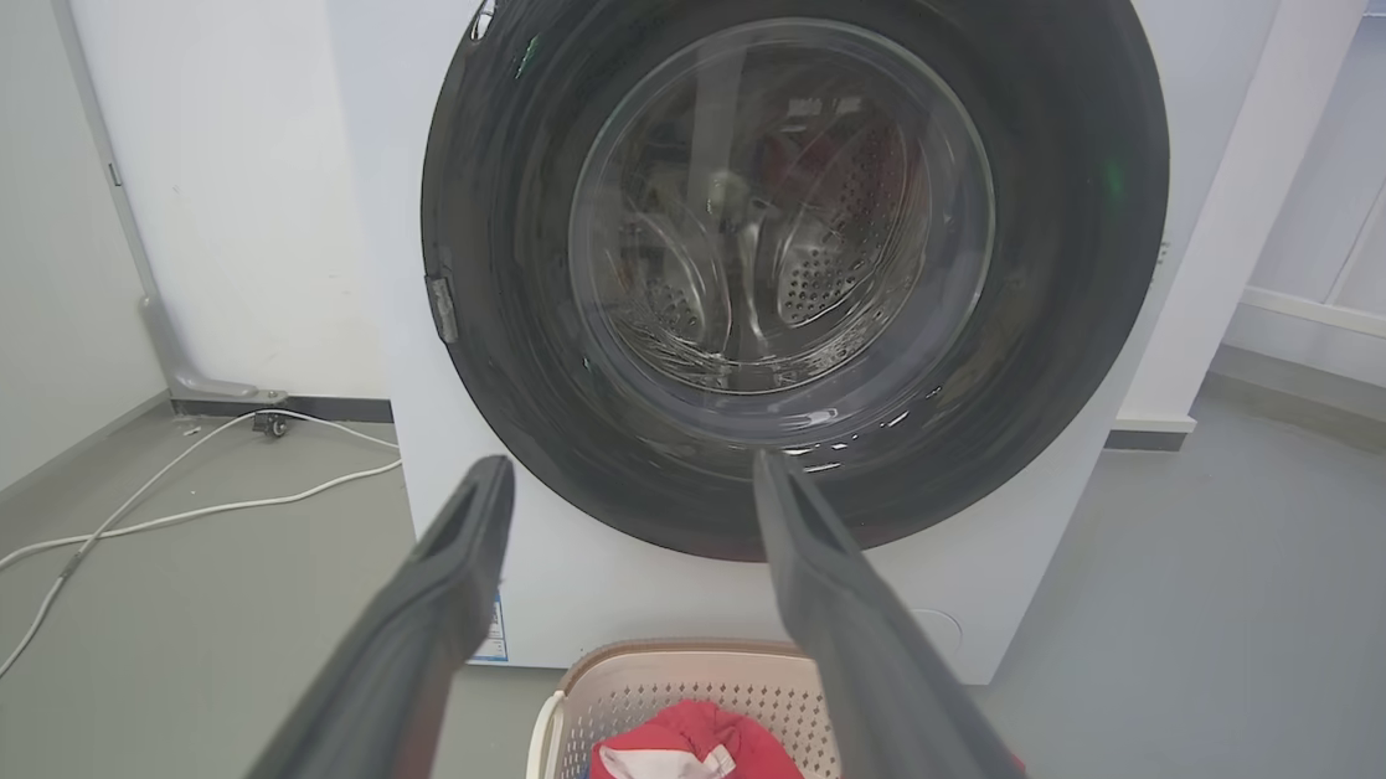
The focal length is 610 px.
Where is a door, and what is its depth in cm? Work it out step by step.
Pixel: (1088, 248)
Edges: (424, 280), (1149, 280)
Apparent span = 1149 - 424 = 725 px
Actual span ≈ 48.9 cm
Depth = focal length × actual span / apparent span = 610 × 48.9 / 725 = 41.1 cm
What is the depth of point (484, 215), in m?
0.407
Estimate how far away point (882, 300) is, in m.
0.504
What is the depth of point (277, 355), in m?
1.137
